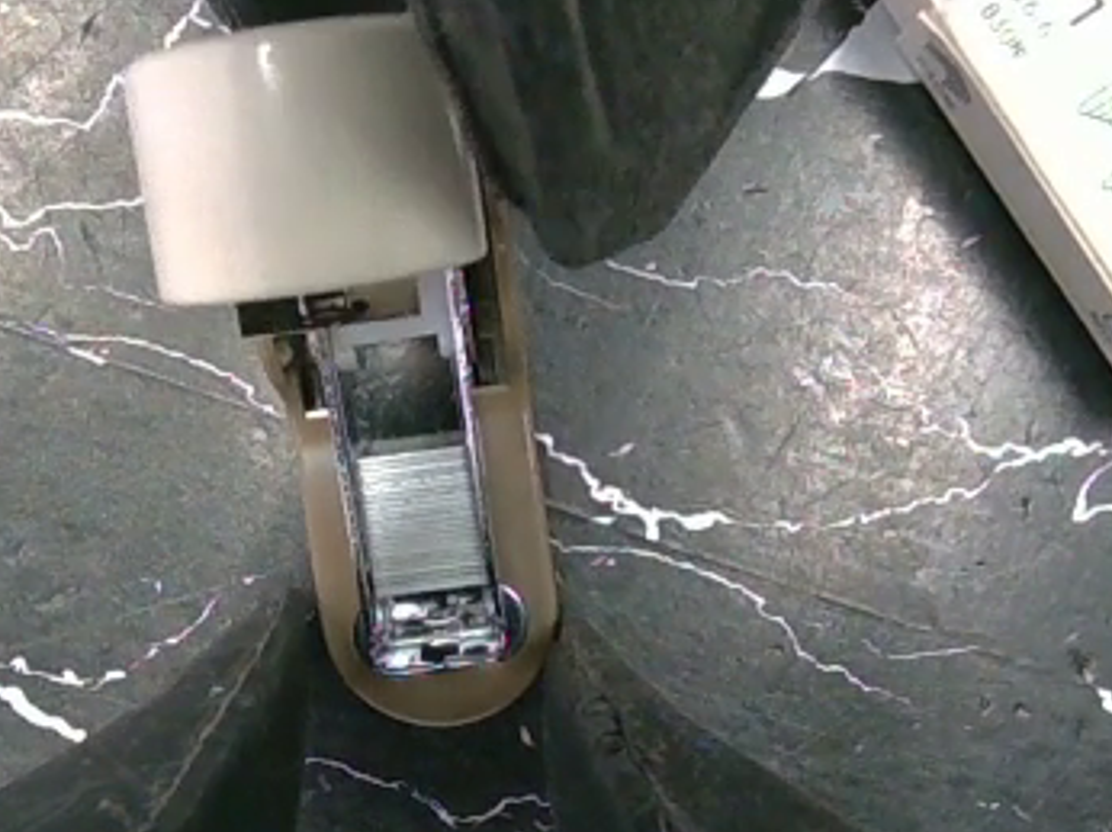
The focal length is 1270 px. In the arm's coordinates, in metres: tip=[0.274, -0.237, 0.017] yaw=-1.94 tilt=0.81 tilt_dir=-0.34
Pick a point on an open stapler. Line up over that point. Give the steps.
Open stapler: at (412, 509)
Where the gripper would land: (420, 643)
Gap right in the picture ≈ 0.000 m
Gap up in the picture ≈ 0.017 m
Picture right, in the arm's axes = (cos(yaw), sin(yaw)) = (cos(-1.94), sin(-1.94)) = (-0.361, -0.933)
Picture up, in the arm's axes = (-sin(yaw), cos(yaw)) = (0.933, -0.361)
Move = gap right × picture right + gap up × picture up = 0.000 × (-0.361, -0.933) + 0.017 × (0.933, -0.361) = (0.016, -0.006) m
New position = tip + move = (0.274, -0.237) + (0.016, -0.006) = (0.290, -0.243) m
Distance to move = √(0.016² + (-0.006)²) = 0.017 m
Lined up before the move (within 0.02 m)? 0.017 < 0.02, so yes
